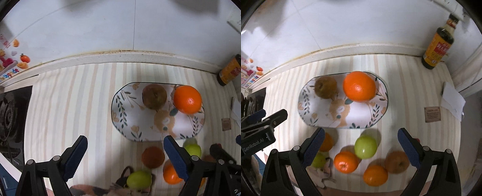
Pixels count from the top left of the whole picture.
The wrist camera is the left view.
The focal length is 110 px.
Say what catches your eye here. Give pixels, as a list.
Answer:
- dark hob [8,114]

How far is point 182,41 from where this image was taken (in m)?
0.24

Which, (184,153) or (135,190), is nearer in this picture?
(184,153)

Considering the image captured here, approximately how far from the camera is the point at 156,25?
0.21 meters

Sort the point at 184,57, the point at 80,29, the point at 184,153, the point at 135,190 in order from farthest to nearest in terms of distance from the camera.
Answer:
1. the point at 184,57
2. the point at 80,29
3. the point at 135,190
4. the point at 184,153

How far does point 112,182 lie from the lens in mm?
210

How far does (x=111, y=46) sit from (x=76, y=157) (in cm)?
30.6

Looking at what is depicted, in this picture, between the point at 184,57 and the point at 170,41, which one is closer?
the point at 170,41

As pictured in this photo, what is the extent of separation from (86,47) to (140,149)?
33.7cm

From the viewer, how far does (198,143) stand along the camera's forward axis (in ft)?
0.75

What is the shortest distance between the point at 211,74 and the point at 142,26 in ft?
1.17

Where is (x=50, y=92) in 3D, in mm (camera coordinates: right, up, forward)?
(-257, 24, 323)

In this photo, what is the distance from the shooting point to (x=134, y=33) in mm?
248

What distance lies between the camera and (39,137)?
10.41 inches

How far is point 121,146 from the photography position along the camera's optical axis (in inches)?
9.76

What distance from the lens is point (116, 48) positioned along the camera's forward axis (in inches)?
11.91

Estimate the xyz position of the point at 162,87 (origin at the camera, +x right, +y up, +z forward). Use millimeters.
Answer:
(98, 26, 236)

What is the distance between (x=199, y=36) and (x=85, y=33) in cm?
33.0
